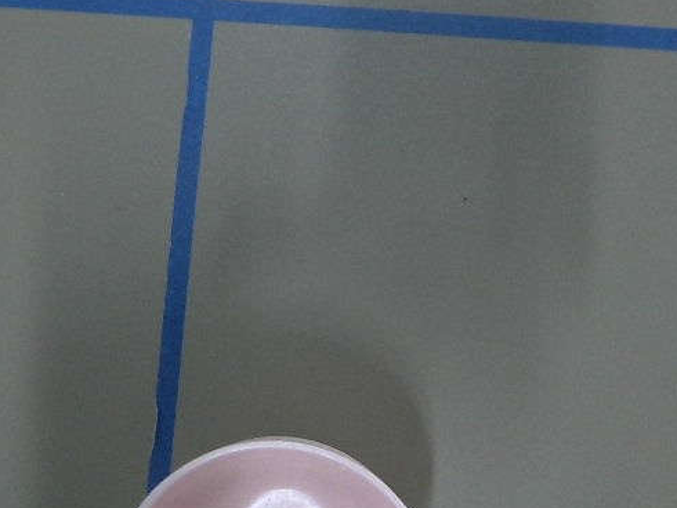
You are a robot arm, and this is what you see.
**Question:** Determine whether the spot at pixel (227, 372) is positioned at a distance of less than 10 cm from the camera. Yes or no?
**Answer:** No

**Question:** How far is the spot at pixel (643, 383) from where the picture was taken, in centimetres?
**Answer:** Approximately 29 cm

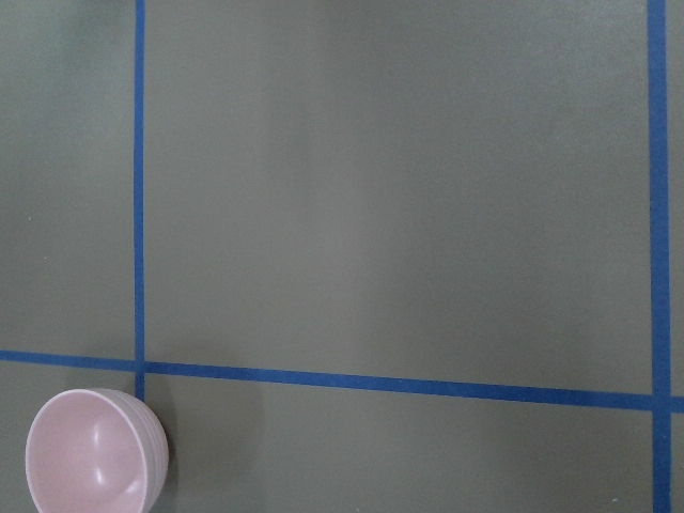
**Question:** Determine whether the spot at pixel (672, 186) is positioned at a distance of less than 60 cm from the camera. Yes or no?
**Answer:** Yes

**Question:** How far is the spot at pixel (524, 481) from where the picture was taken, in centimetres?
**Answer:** Approximately 33 cm

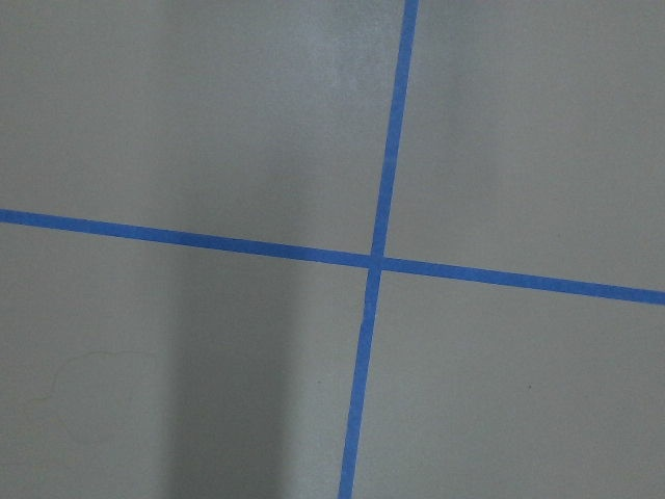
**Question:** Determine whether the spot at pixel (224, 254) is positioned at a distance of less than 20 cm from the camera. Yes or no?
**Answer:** No

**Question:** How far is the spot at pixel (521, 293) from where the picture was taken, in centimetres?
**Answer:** Approximately 36 cm

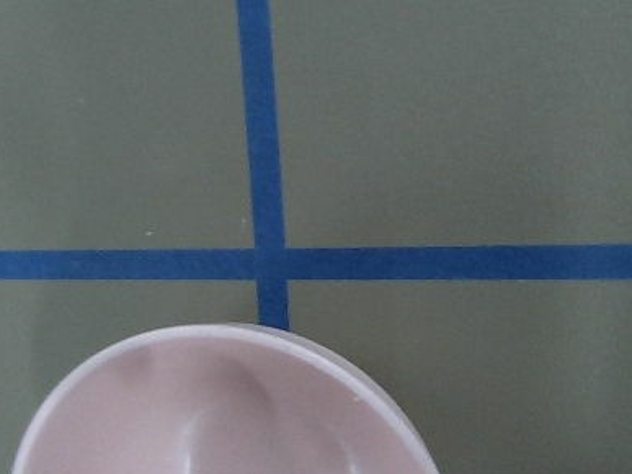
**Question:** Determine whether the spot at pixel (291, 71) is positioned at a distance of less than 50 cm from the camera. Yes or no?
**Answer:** Yes

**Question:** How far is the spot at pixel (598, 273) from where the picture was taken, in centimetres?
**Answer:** Approximately 23 cm

